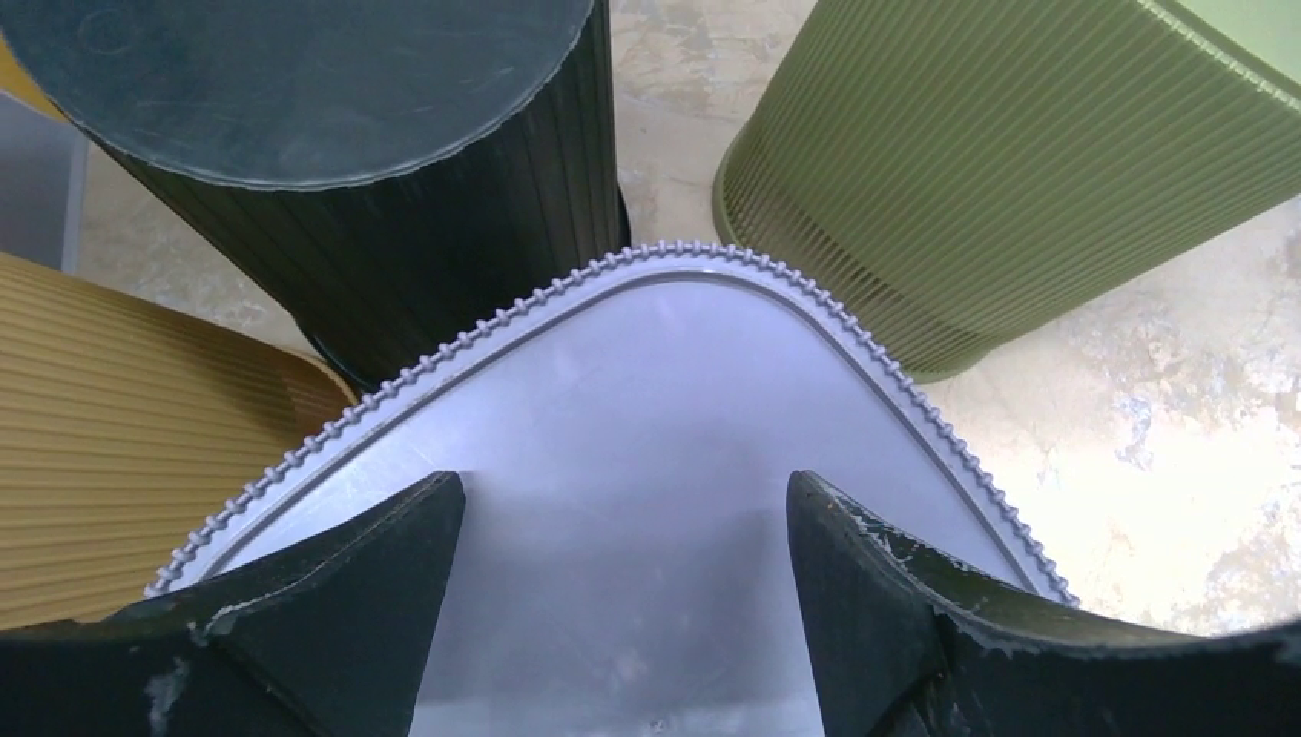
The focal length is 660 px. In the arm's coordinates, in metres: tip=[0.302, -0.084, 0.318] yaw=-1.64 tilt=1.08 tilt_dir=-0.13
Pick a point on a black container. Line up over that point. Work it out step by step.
Black container: at (367, 137)
Where the gripper would land: (624, 485)
Offset right in the picture ≈ -0.075 m
Offset up in the picture ≈ 0.102 m
Picture right, in the arm's axes = (cos(yaw), sin(yaw)) = (cos(-1.64), sin(-1.64)) = (-0.069, -0.998)
Picture up, in the arm's axes = (-sin(yaw), cos(yaw)) = (0.998, -0.069)
Move = offset right × picture right + offset up × picture up = -0.075 × (-0.069, -0.998) + 0.102 × (0.998, -0.069) = (0.107, 0.068) m
New position = tip + move = (0.302, -0.084) + (0.107, 0.068) = (0.409, -0.016) m
Distance to move = √(0.107² + 0.068²) = 0.127 m
Lined up already (within 0.02 m)? 0.127 ≥ 0.02, so no
